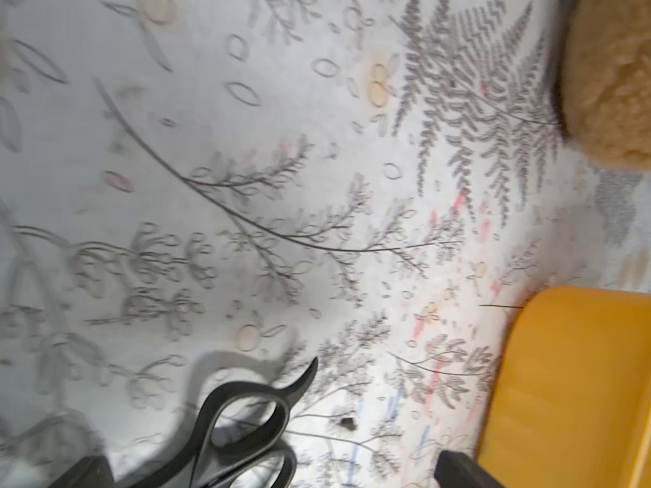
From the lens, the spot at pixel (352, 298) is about 0.14 m away.
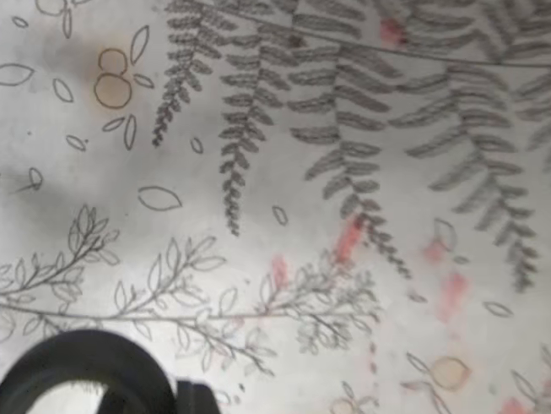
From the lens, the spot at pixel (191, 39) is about 0.13 m away.
